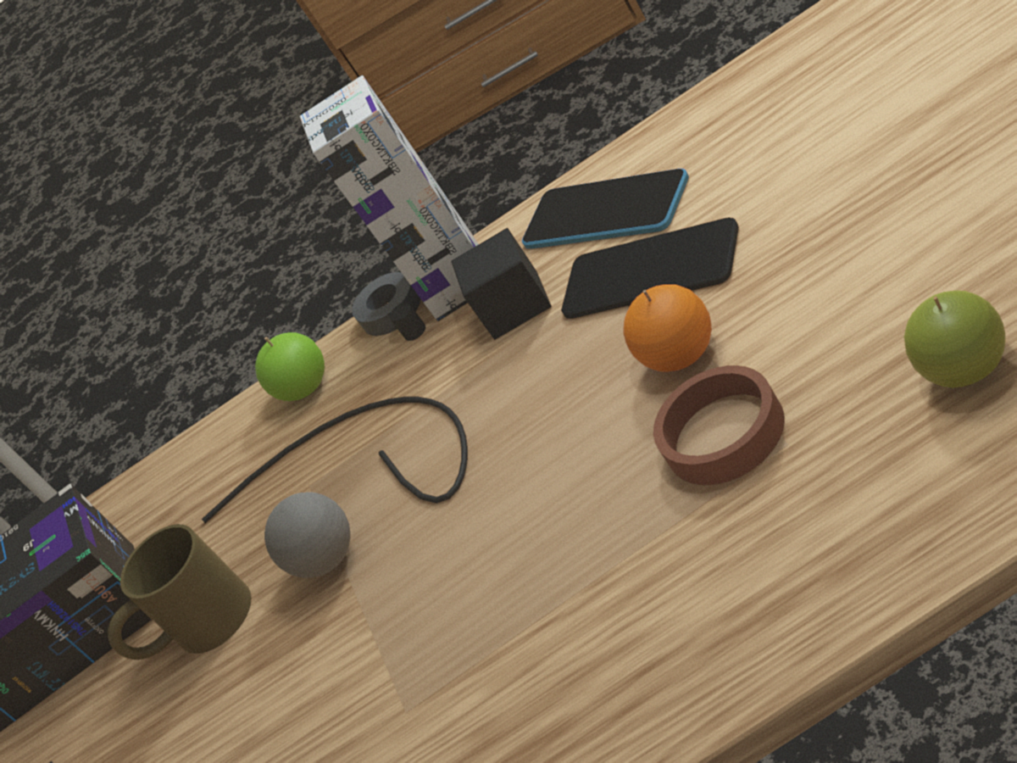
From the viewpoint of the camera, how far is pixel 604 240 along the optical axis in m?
1.42

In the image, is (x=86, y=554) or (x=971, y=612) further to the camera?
(x=86, y=554)

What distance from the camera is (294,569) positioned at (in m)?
1.26

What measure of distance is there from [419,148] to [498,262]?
2067 millimetres

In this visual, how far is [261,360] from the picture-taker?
1.45m

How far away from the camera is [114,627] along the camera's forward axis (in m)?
1.28

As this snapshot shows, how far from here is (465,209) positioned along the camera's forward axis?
3154 millimetres

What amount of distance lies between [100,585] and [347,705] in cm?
26.9

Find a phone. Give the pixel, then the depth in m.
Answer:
(606, 208), 1.431 m

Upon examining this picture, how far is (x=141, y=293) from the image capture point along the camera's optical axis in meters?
3.57

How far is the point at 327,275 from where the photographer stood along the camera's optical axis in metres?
3.24

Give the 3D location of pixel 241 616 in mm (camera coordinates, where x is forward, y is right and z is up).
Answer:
(1305, -211, -186)

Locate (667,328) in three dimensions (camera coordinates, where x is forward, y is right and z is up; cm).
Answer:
(121.2, 11.7, 3.9)

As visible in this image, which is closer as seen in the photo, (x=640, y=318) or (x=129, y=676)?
(x=640, y=318)

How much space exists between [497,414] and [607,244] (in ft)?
0.63

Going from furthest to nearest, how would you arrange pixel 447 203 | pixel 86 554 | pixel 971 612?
pixel 447 203, pixel 86 554, pixel 971 612

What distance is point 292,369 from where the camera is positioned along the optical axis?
1.44 metres

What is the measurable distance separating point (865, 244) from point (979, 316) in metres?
0.19
